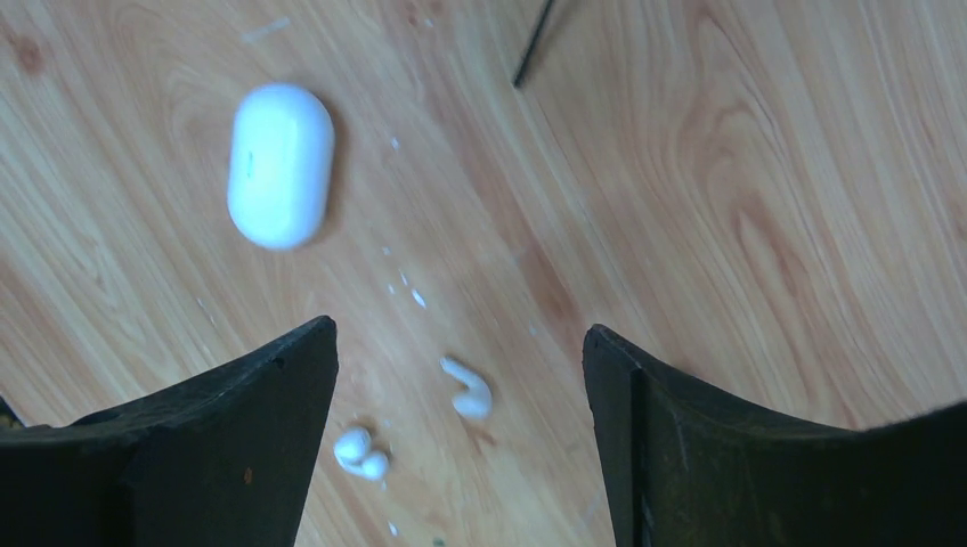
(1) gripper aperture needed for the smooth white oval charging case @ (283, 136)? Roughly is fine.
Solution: 4 cm
